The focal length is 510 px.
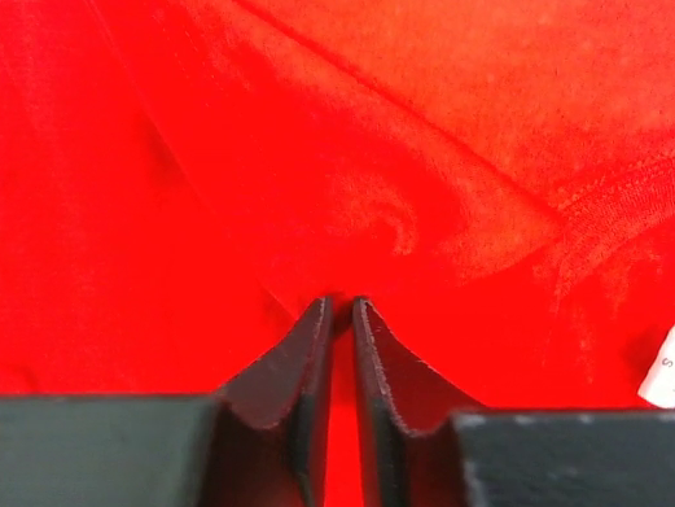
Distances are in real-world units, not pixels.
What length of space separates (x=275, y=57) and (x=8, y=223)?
3.54 inches

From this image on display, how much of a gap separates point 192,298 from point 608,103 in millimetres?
137

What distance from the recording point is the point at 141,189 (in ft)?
0.482

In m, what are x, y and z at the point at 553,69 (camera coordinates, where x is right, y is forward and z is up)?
(0.062, 0.144, 0.053)

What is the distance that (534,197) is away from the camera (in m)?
0.152

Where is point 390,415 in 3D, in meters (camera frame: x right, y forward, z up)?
(0.007, 0.070, -0.022)

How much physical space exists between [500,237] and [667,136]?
5.9 cm

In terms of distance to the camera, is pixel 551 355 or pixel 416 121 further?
pixel 551 355

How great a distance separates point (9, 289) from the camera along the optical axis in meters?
0.151

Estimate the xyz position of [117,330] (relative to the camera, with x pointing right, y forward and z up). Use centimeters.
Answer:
(-6.8, 15.7, -2.3)

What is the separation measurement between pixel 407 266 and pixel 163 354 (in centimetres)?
8.1

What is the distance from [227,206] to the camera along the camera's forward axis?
146mm

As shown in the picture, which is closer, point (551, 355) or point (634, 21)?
point (634, 21)

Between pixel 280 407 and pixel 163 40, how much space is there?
4.23 inches

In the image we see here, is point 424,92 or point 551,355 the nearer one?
point 424,92

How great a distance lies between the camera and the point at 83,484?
0.100ft

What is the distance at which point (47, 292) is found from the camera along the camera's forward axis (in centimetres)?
15.2

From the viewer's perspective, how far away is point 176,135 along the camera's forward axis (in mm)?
140

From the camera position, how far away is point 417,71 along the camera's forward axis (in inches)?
5.59

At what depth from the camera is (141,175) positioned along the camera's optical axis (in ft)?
0.478
